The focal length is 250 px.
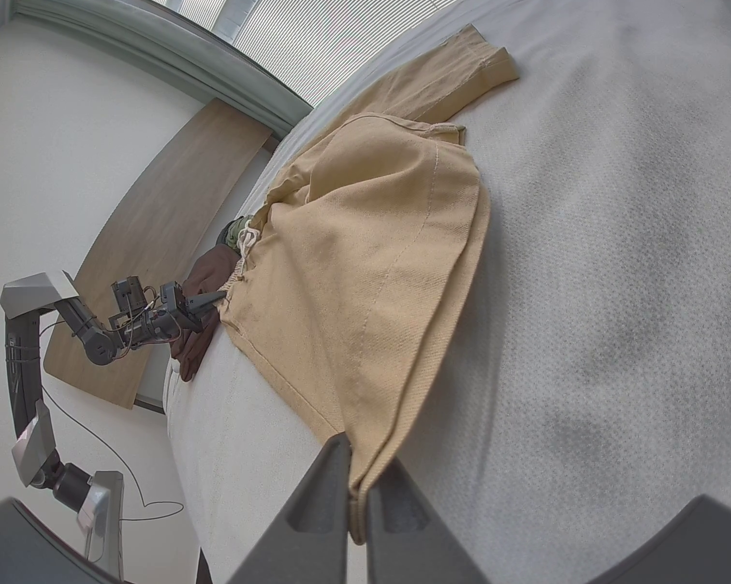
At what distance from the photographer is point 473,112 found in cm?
15.2

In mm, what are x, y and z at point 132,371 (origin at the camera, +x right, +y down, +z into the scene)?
(-854, 283, 675)

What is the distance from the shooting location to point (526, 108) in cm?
11.7

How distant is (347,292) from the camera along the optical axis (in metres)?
0.10

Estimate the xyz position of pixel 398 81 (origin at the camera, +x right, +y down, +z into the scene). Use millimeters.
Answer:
(35, -211, 208)

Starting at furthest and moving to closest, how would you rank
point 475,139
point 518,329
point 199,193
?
point 199,193
point 475,139
point 518,329

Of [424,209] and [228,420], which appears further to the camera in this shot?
[228,420]

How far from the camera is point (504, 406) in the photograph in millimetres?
72

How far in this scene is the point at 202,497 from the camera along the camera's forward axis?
0.641ft

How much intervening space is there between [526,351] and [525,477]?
0.04m

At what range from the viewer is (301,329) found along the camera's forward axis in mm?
172

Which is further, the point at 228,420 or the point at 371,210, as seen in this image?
the point at 228,420

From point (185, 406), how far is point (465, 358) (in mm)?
537

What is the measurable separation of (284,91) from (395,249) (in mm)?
1423

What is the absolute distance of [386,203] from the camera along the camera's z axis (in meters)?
0.11

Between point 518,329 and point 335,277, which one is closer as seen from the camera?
point 518,329

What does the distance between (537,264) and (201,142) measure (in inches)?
56.10

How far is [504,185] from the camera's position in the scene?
11.0 cm

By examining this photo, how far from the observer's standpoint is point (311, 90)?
3.554ft

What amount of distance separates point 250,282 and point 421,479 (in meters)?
0.30

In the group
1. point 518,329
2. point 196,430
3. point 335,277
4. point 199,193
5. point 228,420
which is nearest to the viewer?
point 518,329

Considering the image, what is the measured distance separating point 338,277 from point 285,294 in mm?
122

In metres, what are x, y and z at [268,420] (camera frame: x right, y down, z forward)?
(-0.074, 0.098, 0.170)
